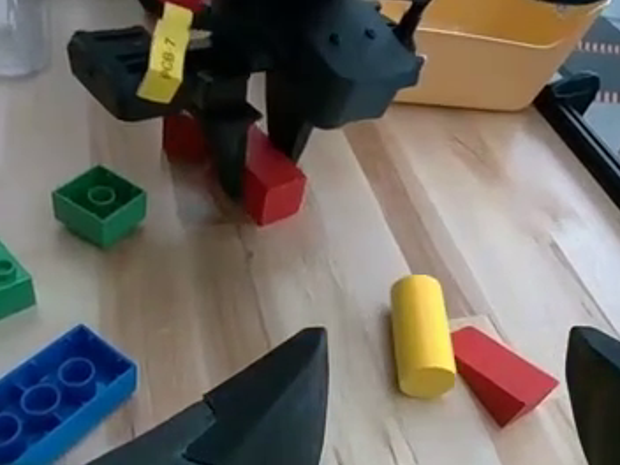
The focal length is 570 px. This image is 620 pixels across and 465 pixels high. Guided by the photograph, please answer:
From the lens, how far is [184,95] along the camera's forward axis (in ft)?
0.914

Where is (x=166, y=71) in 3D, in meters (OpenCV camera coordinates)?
(-0.057, -0.066, 0.248)

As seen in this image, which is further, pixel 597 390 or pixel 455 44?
pixel 455 44

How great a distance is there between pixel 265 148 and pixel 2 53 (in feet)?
0.655

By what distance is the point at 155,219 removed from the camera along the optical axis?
0.339 m

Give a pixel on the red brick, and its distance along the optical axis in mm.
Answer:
[270,185], 335 mm

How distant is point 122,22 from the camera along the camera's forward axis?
0.484m

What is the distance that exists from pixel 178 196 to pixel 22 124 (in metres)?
0.104

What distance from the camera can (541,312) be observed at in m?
0.352

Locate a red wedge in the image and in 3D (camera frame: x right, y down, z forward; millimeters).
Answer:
(506,370), at (104, 73, 289)

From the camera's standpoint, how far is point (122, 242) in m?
0.322

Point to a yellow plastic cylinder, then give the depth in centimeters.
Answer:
(420, 337), 28.1 centimeters

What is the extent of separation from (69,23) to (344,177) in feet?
0.792

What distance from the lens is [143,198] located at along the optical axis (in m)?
0.319

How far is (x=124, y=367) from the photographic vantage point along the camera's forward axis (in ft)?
0.808

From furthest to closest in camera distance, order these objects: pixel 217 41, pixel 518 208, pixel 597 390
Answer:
1. pixel 518 208
2. pixel 217 41
3. pixel 597 390

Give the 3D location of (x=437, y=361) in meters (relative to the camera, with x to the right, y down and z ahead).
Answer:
(0.063, 0.063, 0.271)

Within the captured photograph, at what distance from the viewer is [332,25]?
10.15 inches

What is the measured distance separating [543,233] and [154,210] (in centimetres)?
27.3

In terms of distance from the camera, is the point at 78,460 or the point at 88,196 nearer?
the point at 78,460
